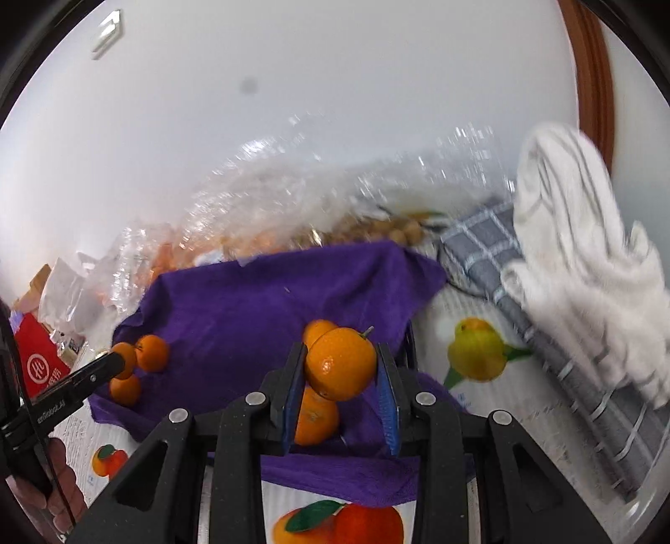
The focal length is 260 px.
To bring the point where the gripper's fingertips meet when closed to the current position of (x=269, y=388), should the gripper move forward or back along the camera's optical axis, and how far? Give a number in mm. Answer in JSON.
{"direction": "back", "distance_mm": 44}

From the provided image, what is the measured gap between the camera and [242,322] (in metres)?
0.252

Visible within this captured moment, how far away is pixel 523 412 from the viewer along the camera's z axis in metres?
0.133

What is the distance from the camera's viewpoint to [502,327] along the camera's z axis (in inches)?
7.54

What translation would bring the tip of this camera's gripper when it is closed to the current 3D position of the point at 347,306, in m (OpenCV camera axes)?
(0.005, -0.017, 0.107)

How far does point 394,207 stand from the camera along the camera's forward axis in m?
0.291

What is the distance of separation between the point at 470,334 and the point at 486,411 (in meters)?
0.070

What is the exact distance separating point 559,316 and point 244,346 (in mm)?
268

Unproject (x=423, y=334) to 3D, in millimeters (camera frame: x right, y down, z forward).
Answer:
(70, 42, 208)

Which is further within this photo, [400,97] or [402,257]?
[400,97]

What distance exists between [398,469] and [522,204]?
0.888 ft

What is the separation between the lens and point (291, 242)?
0.286 metres

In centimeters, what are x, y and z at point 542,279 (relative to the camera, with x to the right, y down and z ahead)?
(15.5, -0.4, 15.4)

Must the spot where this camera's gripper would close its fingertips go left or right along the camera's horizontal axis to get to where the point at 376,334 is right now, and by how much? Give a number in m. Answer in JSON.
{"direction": "right", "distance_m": 0.027}

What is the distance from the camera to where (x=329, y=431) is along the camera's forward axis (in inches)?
5.52

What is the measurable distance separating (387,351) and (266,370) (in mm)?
134

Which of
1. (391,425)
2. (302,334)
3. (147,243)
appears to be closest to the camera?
(391,425)

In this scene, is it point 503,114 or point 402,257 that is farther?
point 503,114

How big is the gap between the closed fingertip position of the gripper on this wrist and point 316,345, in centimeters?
2.6

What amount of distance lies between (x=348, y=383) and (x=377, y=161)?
0.716 ft

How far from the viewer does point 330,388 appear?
0.099 metres

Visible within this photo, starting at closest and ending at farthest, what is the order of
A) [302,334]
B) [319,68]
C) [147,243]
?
[302,334]
[319,68]
[147,243]

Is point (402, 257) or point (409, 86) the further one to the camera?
point (409, 86)

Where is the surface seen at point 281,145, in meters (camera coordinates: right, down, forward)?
(-0.071, -0.167, 0.271)

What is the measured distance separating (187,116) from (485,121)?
1.438 ft

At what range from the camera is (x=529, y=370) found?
15.4 cm

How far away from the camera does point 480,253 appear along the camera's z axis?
21.4 cm
